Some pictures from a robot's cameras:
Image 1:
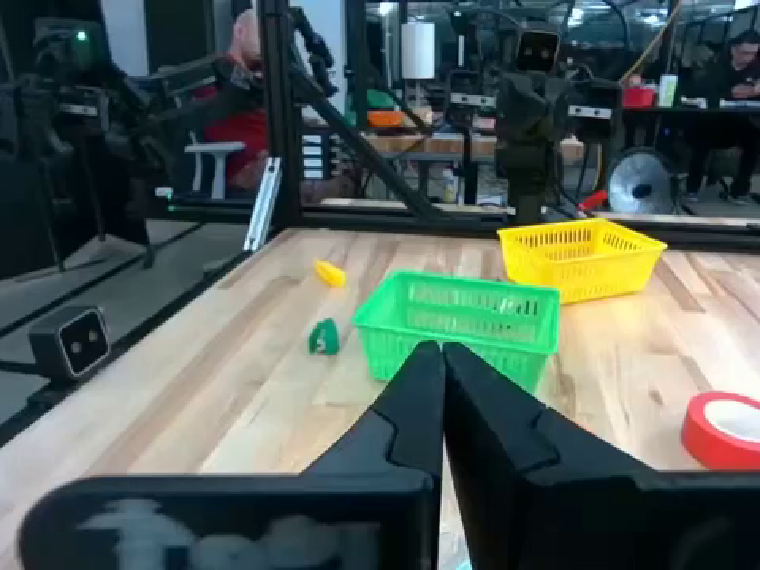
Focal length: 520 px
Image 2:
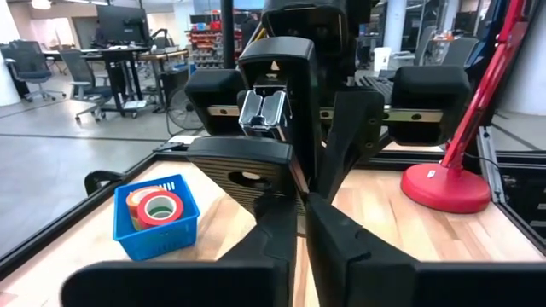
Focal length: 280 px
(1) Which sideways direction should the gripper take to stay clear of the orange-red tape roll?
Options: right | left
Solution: right
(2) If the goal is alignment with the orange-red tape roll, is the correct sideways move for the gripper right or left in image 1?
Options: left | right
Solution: right
